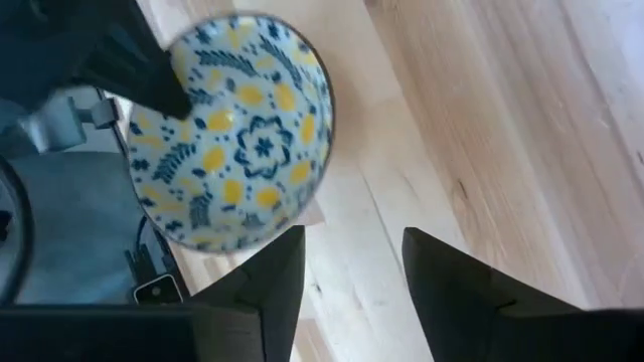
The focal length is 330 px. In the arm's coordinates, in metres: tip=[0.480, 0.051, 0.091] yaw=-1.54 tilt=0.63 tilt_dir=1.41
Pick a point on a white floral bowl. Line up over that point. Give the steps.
White floral bowl: pixel (228, 164)
Going straight down, the gripper lands at: (441, 185)
Gap right in the picture: about -0.116 m
Gap up in the picture: about 0.007 m
Picture right, in the arm's axes = (cos(yaw), sin(yaw)) = (cos(-1.54), sin(-1.54)) = (0.031, -1.000)
Picture up, in the arm's axes = (-sin(yaw), cos(yaw)) = (1.000, 0.031)
Move = gap right * picture right + gap up * picture up = -0.116 * (0.031, -1.000) + 0.007 * (1.000, 0.031) = (0.003, 0.116) m
New position = tip + move = (0.480, 0.051) + (0.003, 0.116) = (0.483, 0.167) m
Distance to move = sqrt(0.003^2 + 0.116^2) = 0.116 m
Lined up to begin with (within 0.02 m)? 0.116 >= 0.02, so no
